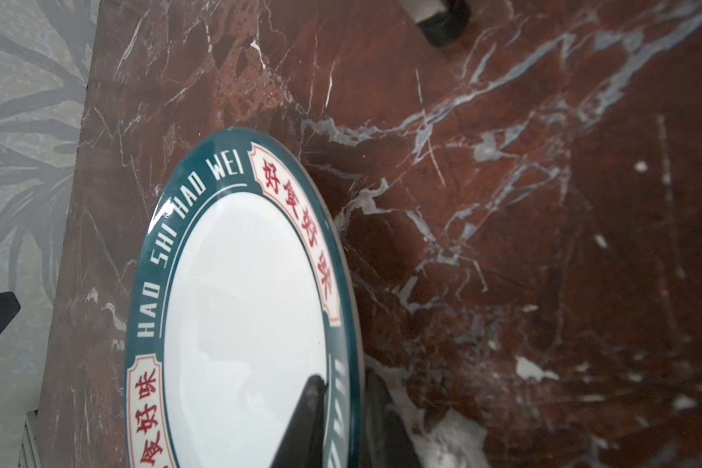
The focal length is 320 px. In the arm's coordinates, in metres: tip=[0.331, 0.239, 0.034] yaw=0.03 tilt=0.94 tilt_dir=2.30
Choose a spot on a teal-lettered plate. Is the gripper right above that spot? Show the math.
Teal-lettered plate: pixel (243, 316)
Where the gripper would land: (343, 388)
Gap right in the image ≈ -0.083 m
Gap up in the image ≈ 0.011 m
Image right, in the arm's axes = (cos(yaw), sin(yaw)) = (cos(0.03), sin(0.03)) = (1.000, 0.030)
Image up, in the arm's axes = (-sin(yaw), cos(yaw)) = (-0.030, 1.000)
Move = gap right × image right + gap up × image up = -0.083 × (1.000, 0.030) + 0.011 × (-0.030, 1.000) = (-0.083, 0.009) m
New position = tip + move = (0.331, 0.239) + (-0.083, 0.009) = (0.248, 0.248) m
Distance to move = √((-0.083)² + 0.009²) = 0.083 m
Lined up (within 0.02 m)? 0.083 ≥ 0.02, so no
